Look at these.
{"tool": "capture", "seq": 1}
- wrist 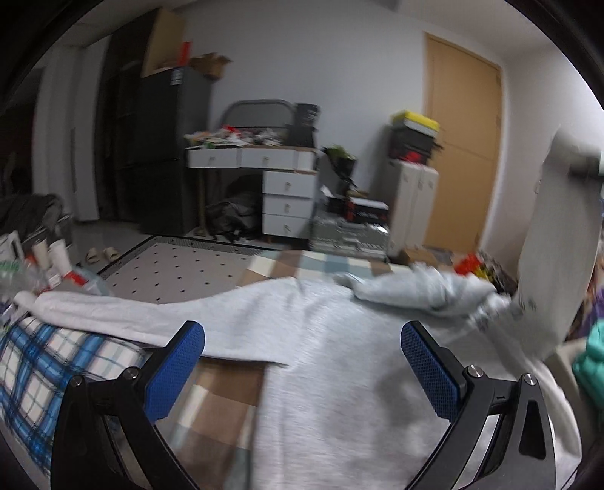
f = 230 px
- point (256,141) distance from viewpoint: 1397 millimeters
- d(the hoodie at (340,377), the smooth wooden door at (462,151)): 2187 millimeters
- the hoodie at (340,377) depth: 253 millimeters
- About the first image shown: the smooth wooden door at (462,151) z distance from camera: 1532 millimeters
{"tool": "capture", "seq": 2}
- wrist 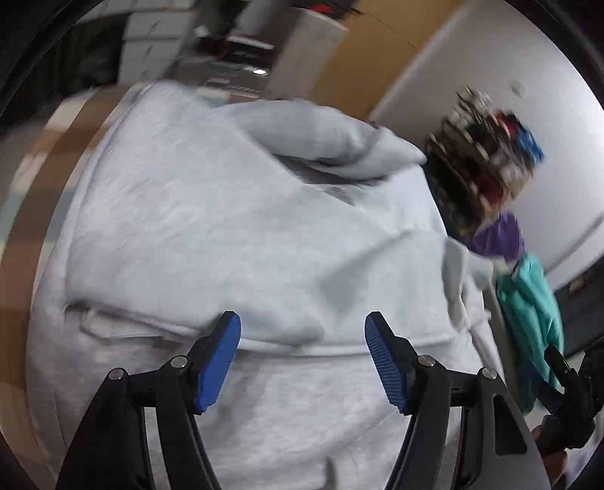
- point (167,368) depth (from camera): 66 millimeters
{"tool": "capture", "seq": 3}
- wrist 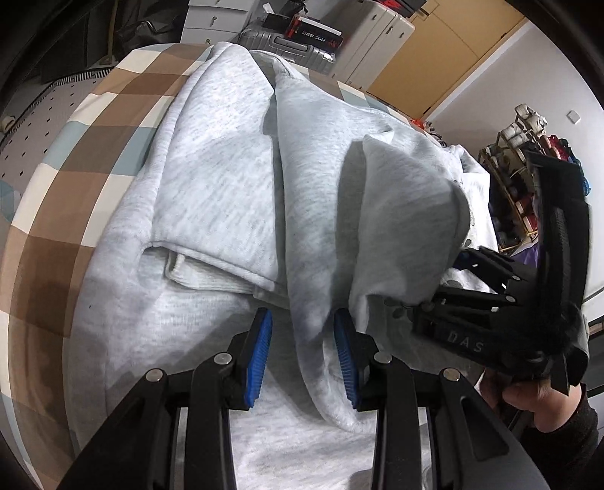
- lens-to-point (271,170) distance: 133 millimeters
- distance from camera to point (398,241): 112 millimeters
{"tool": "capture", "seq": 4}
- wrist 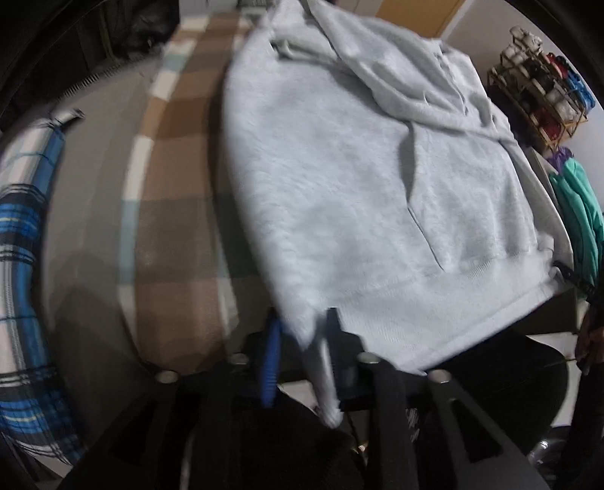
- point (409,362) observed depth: 132 millimeters
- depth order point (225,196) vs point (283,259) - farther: point (225,196)
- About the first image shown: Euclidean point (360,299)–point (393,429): 237 millimeters
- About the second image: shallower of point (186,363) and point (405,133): point (186,363)
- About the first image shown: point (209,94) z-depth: 1477 millimeters
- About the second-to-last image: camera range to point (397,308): 126 millimeters
